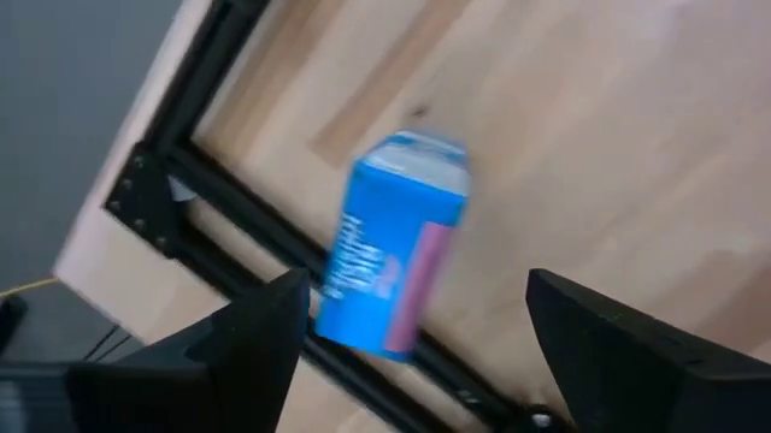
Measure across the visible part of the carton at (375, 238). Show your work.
Physical span ≈ 3.7 cm
Edges: (339, 229), (440, 256)
Span in pixels = sqrt((440 - 339)^2 + (256 - 229)^2) = 105 px
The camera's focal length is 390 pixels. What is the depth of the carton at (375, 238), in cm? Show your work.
Depth = focal length * physical span / span in pixels = 390 * 3.7 / 105 = 13.7 cm
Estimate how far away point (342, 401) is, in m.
0.323
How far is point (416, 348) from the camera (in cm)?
28.0
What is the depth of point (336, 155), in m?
0.262
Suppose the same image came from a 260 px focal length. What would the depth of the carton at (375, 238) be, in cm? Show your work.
Depth = focal length * physical span / span in pixels = 260 * 3.7 / 105 = 9.2 cm
